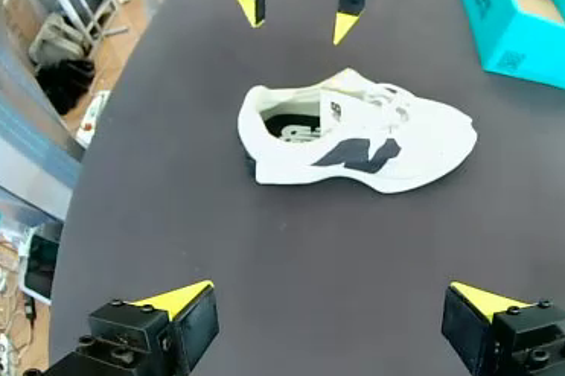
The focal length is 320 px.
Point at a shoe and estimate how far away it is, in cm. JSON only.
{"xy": [357, 128], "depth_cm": 32.7}
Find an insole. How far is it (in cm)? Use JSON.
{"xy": [296, 128], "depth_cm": 38.1}
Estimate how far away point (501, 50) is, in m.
0.44
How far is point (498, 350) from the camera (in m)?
0.07
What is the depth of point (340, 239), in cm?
37.1
